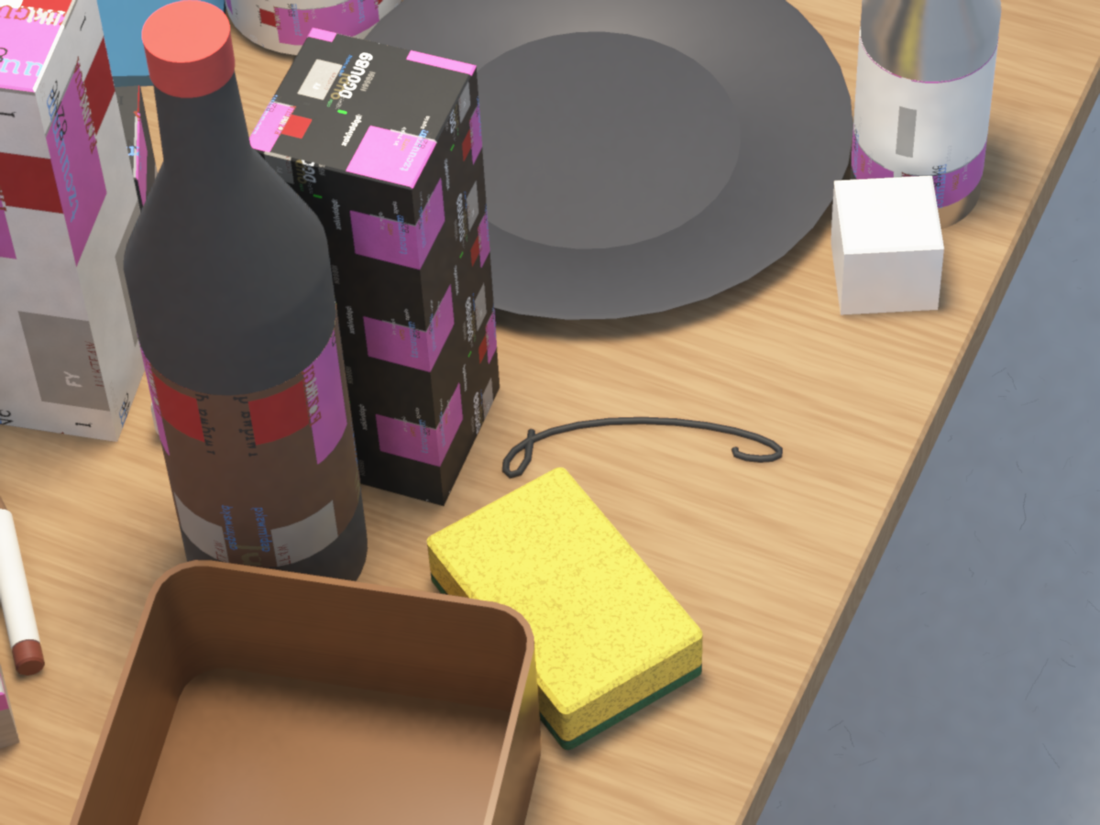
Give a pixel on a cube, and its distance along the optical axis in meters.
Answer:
(886, 245), 1.301 meters

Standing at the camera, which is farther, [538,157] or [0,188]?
[538,157]

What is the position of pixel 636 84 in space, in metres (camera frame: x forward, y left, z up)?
(1.421, -0.041, 0.155)

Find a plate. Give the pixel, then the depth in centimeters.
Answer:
[640, 142], 139.7 centimeters

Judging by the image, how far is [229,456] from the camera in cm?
115.2

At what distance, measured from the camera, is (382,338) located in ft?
3.928

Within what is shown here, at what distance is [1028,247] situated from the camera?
218.2 cm

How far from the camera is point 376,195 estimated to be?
3.707 ft

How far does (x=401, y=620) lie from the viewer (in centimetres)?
117.0

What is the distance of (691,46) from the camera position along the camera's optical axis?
1433 millimetres

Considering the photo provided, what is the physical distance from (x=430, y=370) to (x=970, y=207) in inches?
11.75

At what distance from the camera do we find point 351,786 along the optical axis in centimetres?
118.6

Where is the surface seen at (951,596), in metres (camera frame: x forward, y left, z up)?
(1.993, -0.266, -0.122)

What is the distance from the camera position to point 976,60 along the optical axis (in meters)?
1.286

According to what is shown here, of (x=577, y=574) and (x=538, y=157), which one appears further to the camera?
(x=538, y=157)

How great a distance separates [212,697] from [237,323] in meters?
0.192

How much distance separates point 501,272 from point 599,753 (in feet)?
0.814

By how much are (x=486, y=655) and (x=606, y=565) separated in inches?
2.76
